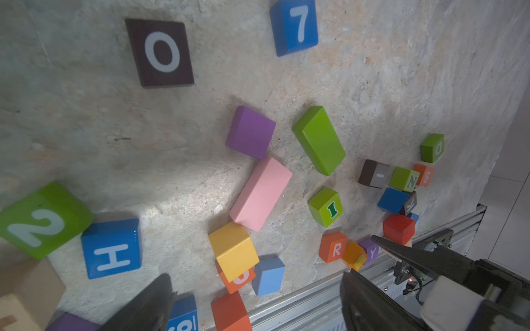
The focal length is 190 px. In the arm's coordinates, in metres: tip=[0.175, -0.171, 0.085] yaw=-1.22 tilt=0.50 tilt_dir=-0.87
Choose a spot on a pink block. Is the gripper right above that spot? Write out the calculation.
Pink block: pixel (269, 178)
Going straight down, the gripper lands at: (217, 212)
Gap right in the image ≈ 0.042 m
Gap up in the image ≈ 0.026 m
Image right, in the arm's axes = (cos(yaw), sin(yaw)) = (cos(-1.22), sin(-1.22)) = (0.344, -0.939)
Image up, in the arm's axes = (-sin(yaw), cos(yaw)) = (0.939, 0.344)
Move = gap right × image right + gap up × image up = 0.042 × (0.344, -0.939) + 0.026 × (0.939, 0.344) = (0.039, -0.030) m
Target = tip + move = (0.175, -0.171) + (0.039, -0.030) = (0.214, -0.201) m
Distance to move = √(0.039² + (-0.030)²) = 0.049 m
Lined up (within 0.02 m)? 0.049 ≥ 0.02, so no
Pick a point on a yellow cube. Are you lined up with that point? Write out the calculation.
Yellow cube: pixel (230, 242)
Going straight down, the gripper lands at: (217, 212)
Gap right in the image ≈ 0.003 m
Gap up in the image ≈ -0.014 m
Image right, in the arm's axes = (cos(yaw), sin(yaw)) = (cos(-1.22), sin(-1.22)) = (0.344, -0.939)
Image up, in the arm's axes = (-sin(yaw), cos(yaw)) = (0.939, 0.344)
Move = gap right × image right + gap up × image up = 0.003 × (0.344, -0.939) + (-0.014) × (0.939, 0.344) = (-0.012, -0.008) m
Target = tip + move = (0.175, -0.171) + (-0.012, -0.008) = (0.163, -0.179) m
Distance to move = √((-0.012)² + (-0.008)²) = 0.014 m
Lined up (within 0.02 m)? 0.014 < 0.02, so yes
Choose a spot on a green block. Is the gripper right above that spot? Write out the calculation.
Green block: pixel (313, 130)
Going straight down, the gripper lands at: (217, 212)
Gap right in the image ≈ 0.084 m
Gap up in the image ≈ 0.062 m
Image right, in the arm's axes = (cos(yaw), sin(yaw)) = (cos(-1.22), sin(-1.22)) = (0.344, -0.939)
Image up, in the arm's axes = (-sin(yaw), cos(yaw)) = (0.939, 0.344)
Move = gap right × image right + gap up × image up = 0.084 × (0.344, -0.939) + 0.062 × (0.939, 0.344) = (0.087, -0.058) m
Target = tip + move = (0.175, -0.171) + (0.087, -0.058) = (0.262, -0.229) m
Distance to move = √(0.087² + (-0.058)²) = 0.105 m
Lined up (within 0.02 m)? 0.105 ≥ 0.02, so no
